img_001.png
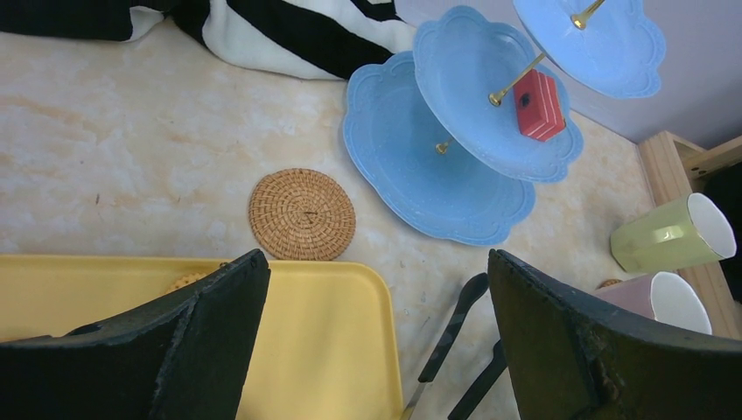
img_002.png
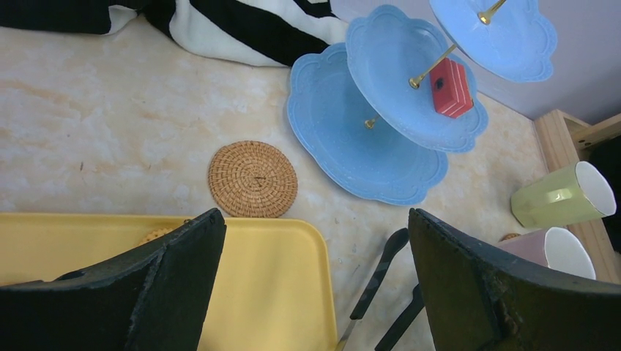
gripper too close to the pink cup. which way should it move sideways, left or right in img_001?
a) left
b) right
a
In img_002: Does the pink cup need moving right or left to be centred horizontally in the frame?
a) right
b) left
b
